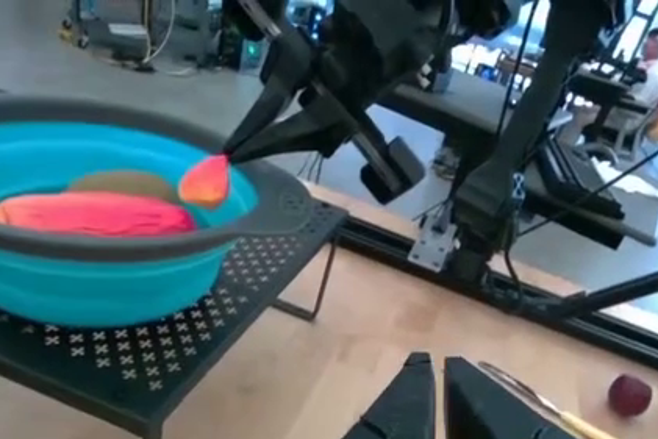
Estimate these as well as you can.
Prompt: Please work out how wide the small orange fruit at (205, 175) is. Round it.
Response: That'd be about 3 centimetres.

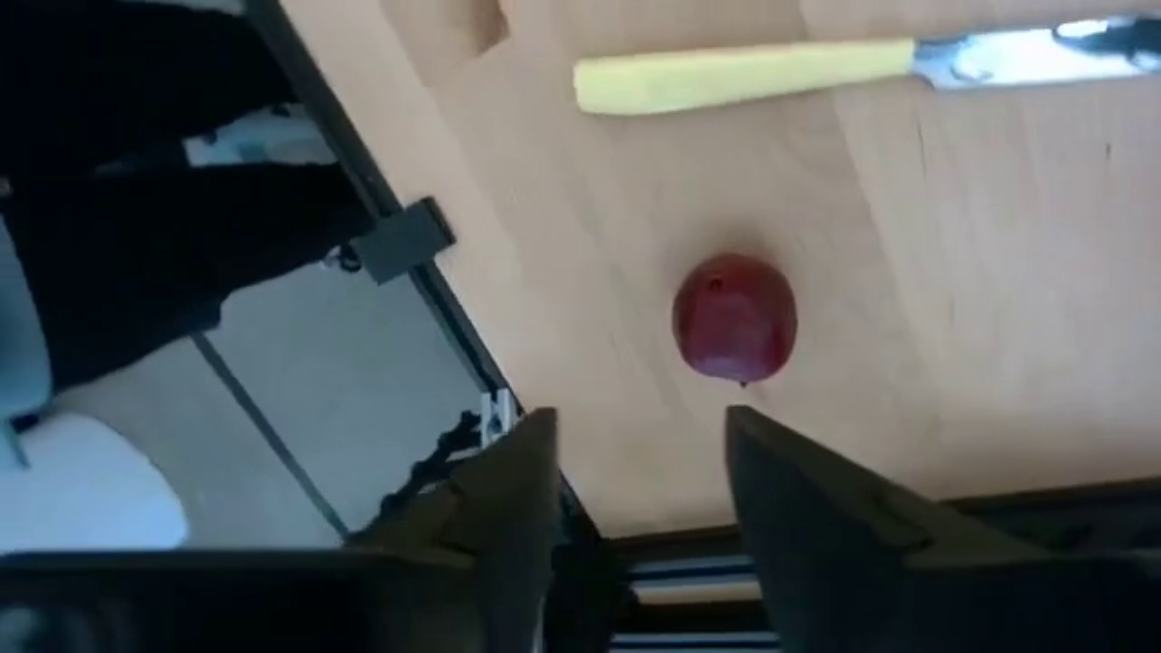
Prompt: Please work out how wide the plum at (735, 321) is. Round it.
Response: That'd be about 4 centimetres.

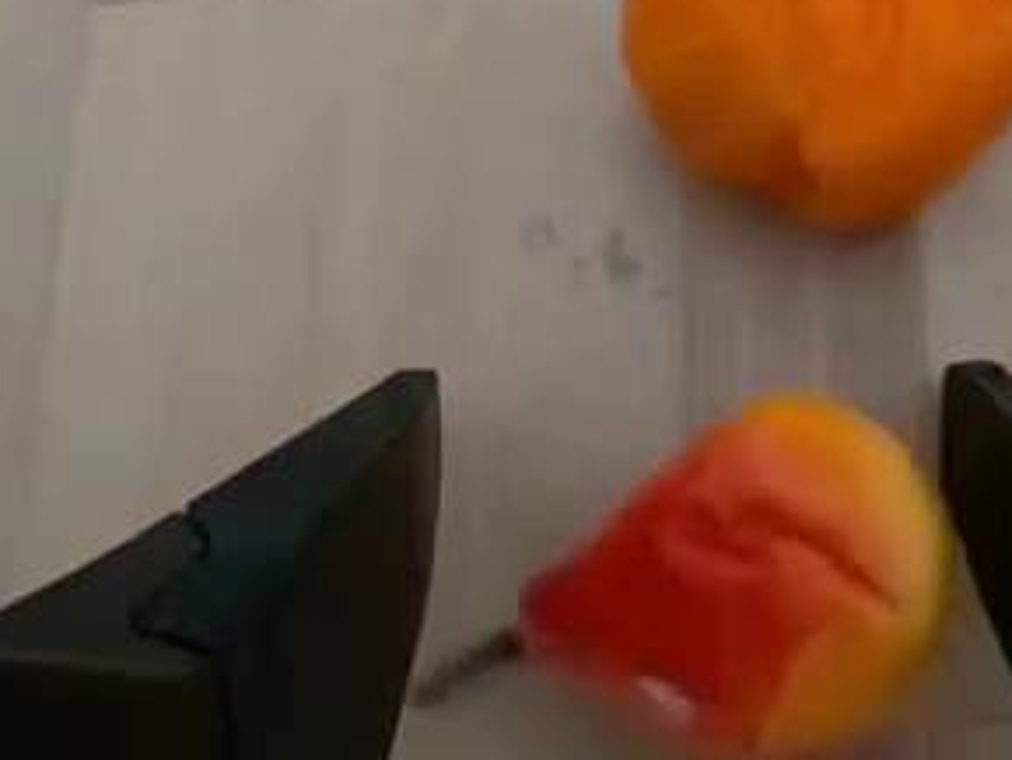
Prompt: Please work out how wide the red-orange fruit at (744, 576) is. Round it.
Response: That'd be about 3 centimetres.

